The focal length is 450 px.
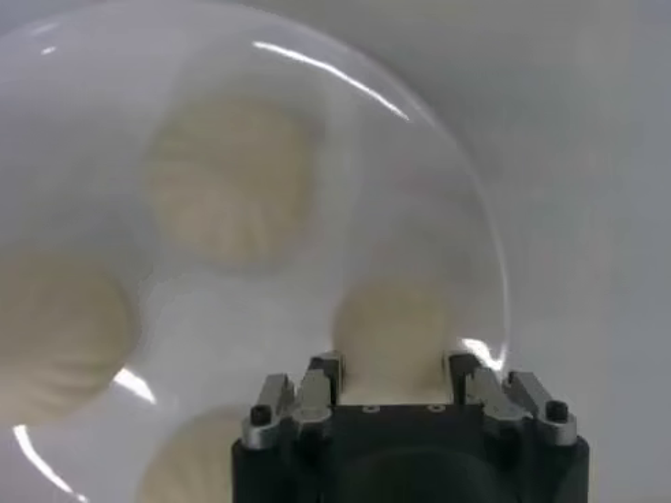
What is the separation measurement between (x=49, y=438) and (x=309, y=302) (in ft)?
0.483

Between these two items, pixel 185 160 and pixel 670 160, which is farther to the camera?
pixel 670 160

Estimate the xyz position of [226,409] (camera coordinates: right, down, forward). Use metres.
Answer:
(-0.059, 0.086, 0.248)

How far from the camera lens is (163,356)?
0.242m

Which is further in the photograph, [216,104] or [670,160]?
[670,160]

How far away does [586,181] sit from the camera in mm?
274

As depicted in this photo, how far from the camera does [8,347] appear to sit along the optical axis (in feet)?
0.682

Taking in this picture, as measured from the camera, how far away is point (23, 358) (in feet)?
0.686

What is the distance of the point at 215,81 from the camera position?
0.759 ft

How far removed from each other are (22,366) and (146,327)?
0.174 feet

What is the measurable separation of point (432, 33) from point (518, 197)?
10.8 centimetres

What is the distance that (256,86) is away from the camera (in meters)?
0.234

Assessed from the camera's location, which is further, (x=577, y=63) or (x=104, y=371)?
(x=577, y=63)

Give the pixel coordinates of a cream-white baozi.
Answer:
(394, 317)

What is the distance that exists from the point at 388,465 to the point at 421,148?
6.68 inches

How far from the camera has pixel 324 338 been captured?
10.00 inches

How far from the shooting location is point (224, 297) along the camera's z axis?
9.66 inches

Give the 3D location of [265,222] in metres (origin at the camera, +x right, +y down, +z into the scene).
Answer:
(-0.036, -0.015, 0.241)
